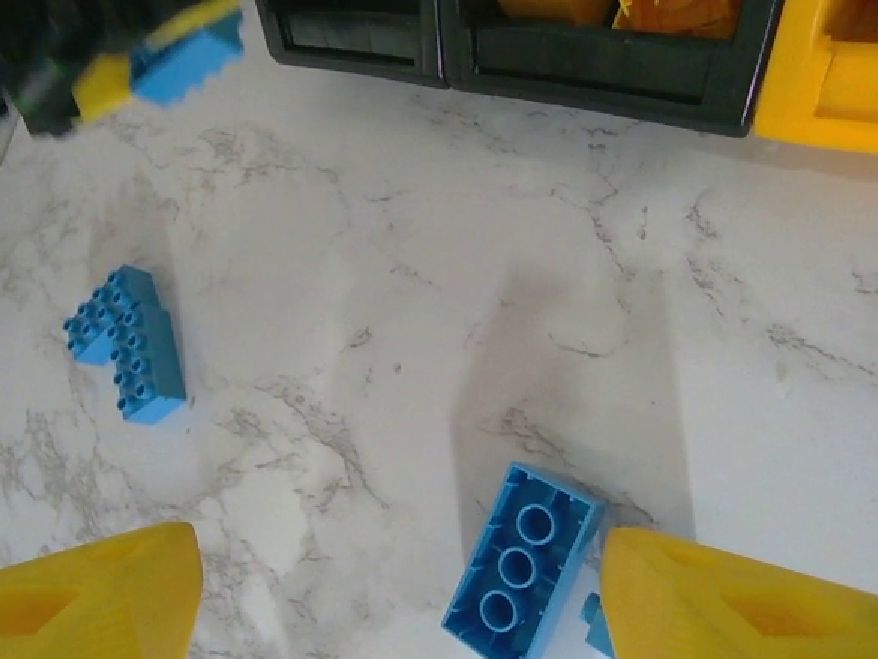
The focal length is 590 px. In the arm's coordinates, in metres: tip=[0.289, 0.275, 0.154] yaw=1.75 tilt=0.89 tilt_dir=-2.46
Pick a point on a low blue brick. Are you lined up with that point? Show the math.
Low blue brick: pixel (129, 285)
Spot straight below the gripper: (588, 541)
Offset right in the picture ≈ -0.260 m
Offset up in the picture ≈ 0.141 m
Picture right, in the arm's axes = (cos(yaw), sin(yaw)) = (cos(1.75), sin(1.75)) = (-0.178, 0.984)
Picture up, in the arm's axes = (-sin(yaw), cos(yaw)) = (-0.984, -0.178)
Move = offset right × picture right + offset up × picture up = -0.260 × (-0.178, 0.984) + 0.141 × (-0.984, -0.178) = (-0.092, -0.281) m
New position = tip + move = (0.289, 0.275) + (-0.092, -0.281) = (0.197, -0.006) m
Distance to move = √((-0.092)² + (-0.281)²) = 0.296 m
Lined up (within 0.02 m)? 0.296 ≥ 0.02, so no
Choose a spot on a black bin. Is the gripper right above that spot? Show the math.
Black bin: pixel (348, 17)
Spot straight below the gripper: (588, 541)
Offset right in the picture ≈ -0.081 m
Offset up in the picture ≈ 0.229 m
Picture right, in the arm's axes = (cos(yaw), sin(yaw)) = (cos(1.75), sin(1.75)) = (-0.178, 0.984)
Picture up, in the arm's axes = (-sin(yaw), cos(yaw)) = (-0.984, -0.178)
Move = offset right × picture right + offset up × picture up = -0.081 × (-0.178, 0.984) + 0.229 × (-0.984, -0.178) = (-0.211, -0.120) m
New position = tip + move = (0.289, 0.275) + (-0.211, -0.120) = (0.078, 0.155) m
Distance to move = √((-0.211)² + (-0.120)²) = 0.243 m
Lined up (within 0.02 m)? 0.243 ≥ 0.02, so no
